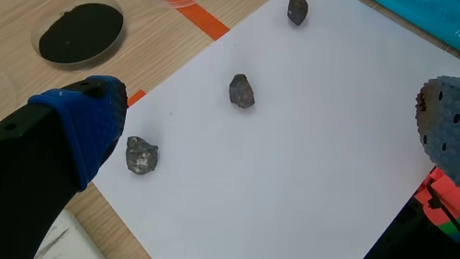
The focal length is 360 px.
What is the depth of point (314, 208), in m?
0.260
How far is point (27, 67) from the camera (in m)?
0.332
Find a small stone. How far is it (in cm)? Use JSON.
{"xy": [141, 154], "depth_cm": 26.7}
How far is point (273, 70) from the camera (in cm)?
32.2
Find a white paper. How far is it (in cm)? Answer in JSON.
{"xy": [268, 198], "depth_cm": 26.4}
